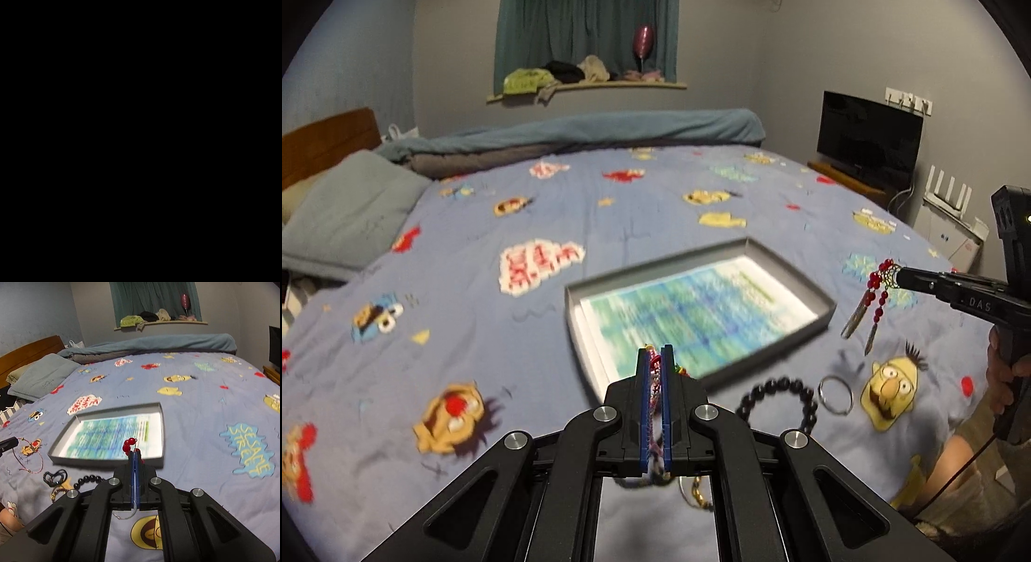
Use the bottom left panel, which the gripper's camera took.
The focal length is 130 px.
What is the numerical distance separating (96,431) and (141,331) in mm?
2196

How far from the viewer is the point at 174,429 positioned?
32.2cm

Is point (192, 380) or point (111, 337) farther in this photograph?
point (111, 337)

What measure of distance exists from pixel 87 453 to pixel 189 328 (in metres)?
2.370

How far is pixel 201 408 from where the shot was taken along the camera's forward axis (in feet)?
1.209

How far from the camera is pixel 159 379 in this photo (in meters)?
0.593

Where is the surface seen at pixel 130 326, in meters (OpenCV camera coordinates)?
(-0.132, -1.640, 1.857)

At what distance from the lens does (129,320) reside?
174.6 cm

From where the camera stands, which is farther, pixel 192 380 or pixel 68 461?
pixel 192 380

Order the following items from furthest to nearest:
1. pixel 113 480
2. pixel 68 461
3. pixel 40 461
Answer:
pixel 40 461 > pixel 68 461 > pixel 113 480

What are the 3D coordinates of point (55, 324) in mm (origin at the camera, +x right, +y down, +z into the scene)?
(-1231, -1471, 1267)

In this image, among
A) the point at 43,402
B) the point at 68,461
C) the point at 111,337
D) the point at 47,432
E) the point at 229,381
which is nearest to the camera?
the point at 68,461

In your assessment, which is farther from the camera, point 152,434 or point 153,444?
point 152,434

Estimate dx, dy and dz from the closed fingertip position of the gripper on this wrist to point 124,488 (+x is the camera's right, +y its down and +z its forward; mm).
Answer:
(-4, 4, -54)

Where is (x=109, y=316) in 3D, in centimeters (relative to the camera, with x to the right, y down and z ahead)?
(-49.8, -185.8, 174.2)

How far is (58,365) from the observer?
3.329 ft

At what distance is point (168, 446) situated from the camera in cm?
28.5

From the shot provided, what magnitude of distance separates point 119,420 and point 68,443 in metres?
0.175

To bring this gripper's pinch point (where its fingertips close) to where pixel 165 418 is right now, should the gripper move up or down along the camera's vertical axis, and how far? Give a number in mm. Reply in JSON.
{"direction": "up", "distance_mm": 47}

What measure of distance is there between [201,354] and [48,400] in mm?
1152

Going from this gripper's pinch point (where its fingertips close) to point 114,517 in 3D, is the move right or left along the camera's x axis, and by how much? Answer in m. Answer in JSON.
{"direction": "left", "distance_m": 0.037}

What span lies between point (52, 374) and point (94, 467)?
1012 mm

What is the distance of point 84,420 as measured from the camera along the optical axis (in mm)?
432

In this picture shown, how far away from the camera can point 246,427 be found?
0.264 m

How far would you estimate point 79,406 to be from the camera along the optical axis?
524 millimetres

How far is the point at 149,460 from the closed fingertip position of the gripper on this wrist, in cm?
11.0

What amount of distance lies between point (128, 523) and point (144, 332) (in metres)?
2.429
